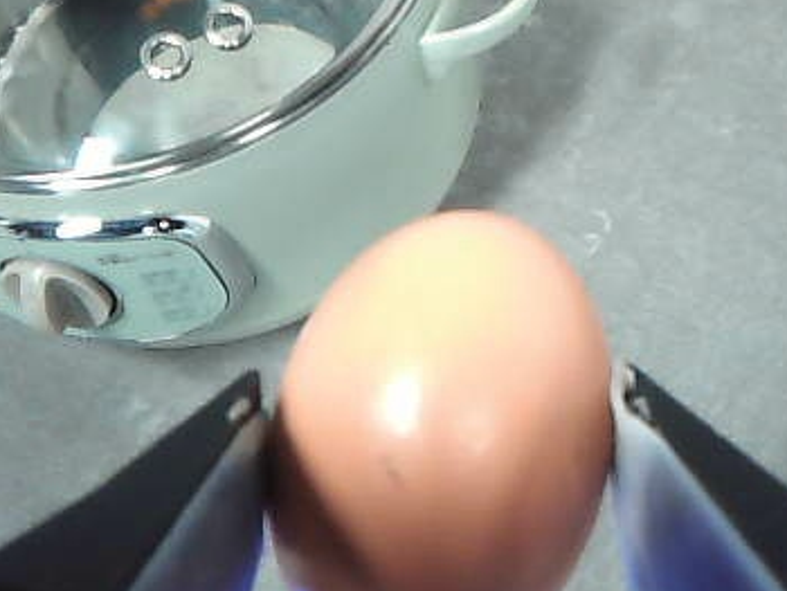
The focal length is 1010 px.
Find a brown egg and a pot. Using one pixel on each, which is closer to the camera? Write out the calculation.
Brown egg: at (446, 423), depth ≈ 10.7 cm
Pot: at (149, 48), depth ≈ 49.2 cm
Compare the depths: 10.7 < 49.2
Answer: brown egg
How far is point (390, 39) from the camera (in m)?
0.34
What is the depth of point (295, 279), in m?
0.38
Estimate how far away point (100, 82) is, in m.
0.48
